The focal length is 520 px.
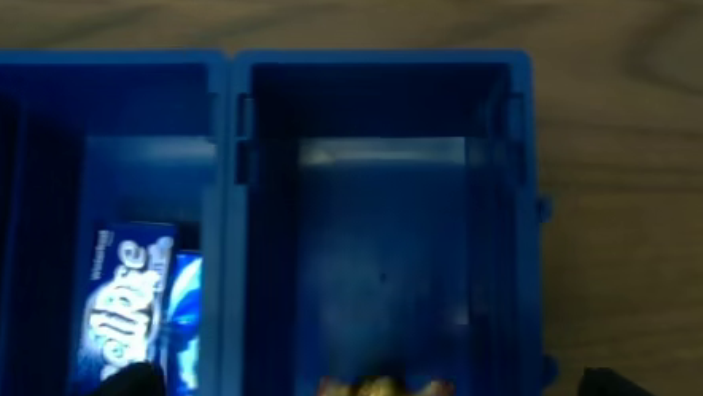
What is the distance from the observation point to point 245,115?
17.7 cm

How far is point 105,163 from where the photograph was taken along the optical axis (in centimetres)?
25.3

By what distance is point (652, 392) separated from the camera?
0.761 feet

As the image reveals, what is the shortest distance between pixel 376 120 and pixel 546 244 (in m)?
0.101

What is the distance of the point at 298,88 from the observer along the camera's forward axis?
0.648 ft

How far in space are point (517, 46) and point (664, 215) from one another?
0.109m

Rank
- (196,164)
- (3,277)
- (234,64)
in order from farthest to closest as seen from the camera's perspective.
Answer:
(196,164), (3,277), (234,64)

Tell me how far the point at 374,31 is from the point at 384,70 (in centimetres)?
9.0

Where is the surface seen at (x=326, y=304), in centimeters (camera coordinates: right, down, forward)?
(-1.1, 4.9, 24.0)

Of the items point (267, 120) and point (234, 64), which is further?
point (267, 120)

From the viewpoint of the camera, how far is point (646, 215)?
0.802 feet

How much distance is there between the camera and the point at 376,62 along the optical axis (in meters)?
0.179

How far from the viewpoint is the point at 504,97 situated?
17.8 centimetres

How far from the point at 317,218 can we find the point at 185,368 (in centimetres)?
8.5

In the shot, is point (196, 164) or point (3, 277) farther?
point (196, 164)

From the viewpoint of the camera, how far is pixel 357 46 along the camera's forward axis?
262mm

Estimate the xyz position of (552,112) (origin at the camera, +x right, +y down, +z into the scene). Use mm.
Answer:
(100, -43, 254)

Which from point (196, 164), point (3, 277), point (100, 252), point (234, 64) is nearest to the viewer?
point (234, 64)

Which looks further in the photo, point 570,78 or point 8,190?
point 570,78

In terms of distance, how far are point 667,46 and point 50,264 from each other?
309mm

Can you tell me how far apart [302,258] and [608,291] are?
0.476 feet

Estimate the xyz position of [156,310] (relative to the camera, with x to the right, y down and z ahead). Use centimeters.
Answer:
(-7.9, 4.6, 21.4)

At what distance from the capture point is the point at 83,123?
0.238 meters
